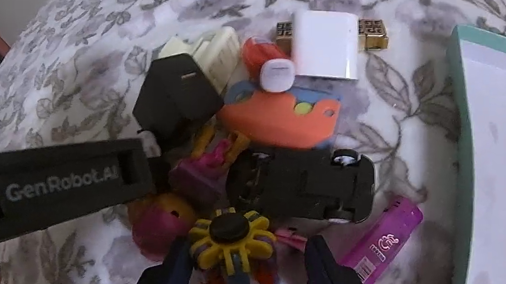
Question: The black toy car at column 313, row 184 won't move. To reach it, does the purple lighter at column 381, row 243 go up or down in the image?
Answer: Up

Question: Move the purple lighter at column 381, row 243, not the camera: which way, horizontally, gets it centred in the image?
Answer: Left

